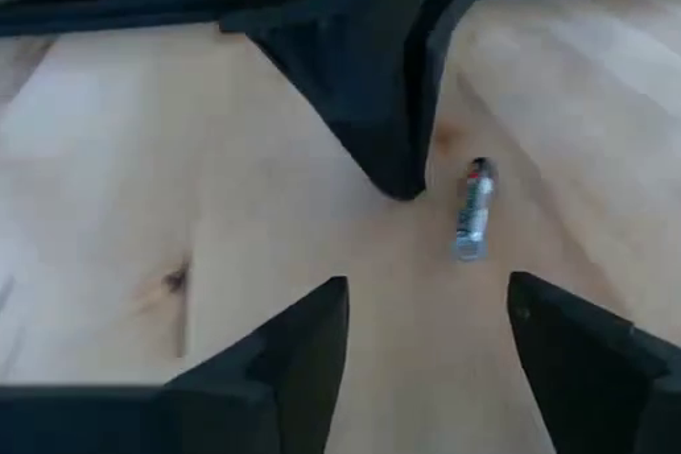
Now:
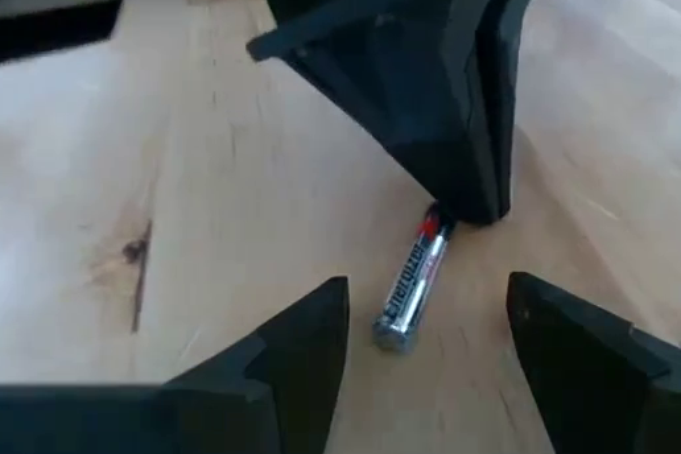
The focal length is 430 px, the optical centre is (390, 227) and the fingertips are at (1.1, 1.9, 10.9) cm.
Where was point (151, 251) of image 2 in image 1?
[192, 280]
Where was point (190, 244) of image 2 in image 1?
[229, 273]
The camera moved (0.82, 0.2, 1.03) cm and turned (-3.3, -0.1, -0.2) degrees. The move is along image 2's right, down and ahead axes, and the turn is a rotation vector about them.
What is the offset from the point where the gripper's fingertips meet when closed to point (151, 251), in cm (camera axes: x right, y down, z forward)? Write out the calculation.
Match in image 1: (192, 280)
Lens distortion: small
With the camera's turn undone = (192, 280) rotated by (3.3, 0.1, 0.2) degrees = (194, 254)
Disparity in x = 194 - 151 = 43 px
Pixels from centre = 194 - 390 = -196 px
Depth = (focal length × move right - pixels from centre × move ahead) / disparity = (430 × 0.82 - (-196) × 1.03) / 43 = (352.6 - (-201.88)) / 43 = 554.48 / 43 = 12.9 cm
Right of the camera = (x - centre x) × depth / focal length = (151 - 390) × 12.9 / 430 = -7.2 cm
Down from the camera = (y - centre y) × depth / focal length = (251 - 227) × 12.9 / 430 = 0.7 cm
From the fingertips = (right, down, depth) - fingertips = (-7.2, 0.7, 12.9) - (1.1, 1.9, 10.9) = (-8.3, -1.2, 2.0) cm
Between the fingers? no
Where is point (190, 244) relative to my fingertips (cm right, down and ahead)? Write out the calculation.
Match in image 1: (229, 273)
Lens distortion: small
With the camera's turn undone = (229, 273) rotated by (3.3, 0.1, 0.2) degrees = (230, 247)
Disparity in x = 230 - 190 = 40 px
Pixels from centre = 230 - 390 = -160 px
Depth = (focal length × move right - pixels from centre × move ahead) / disparity = (430 × 0.82 - (-160) × 1.03) / 40 = (352.6 - (-164.8)) / 40 = 517.4 / 40 = 12.9 cm
Right of the camera = (x - centre x) × depth / focal length = (190 - 390) × 12.9 / 430 = -6.0 cm
Down from the camera = (y - centre y) × depth / focal length = (244 - 227) × 12.9 / 430 = 0.5 cm
From the fingertips = (right, down, depth) - fingertips = (-6.0, 0.5, 12.9) - (1.1, 1.9, 10.9) = (-7.1, -1.4, 2.0) cm
Between the fingers? no
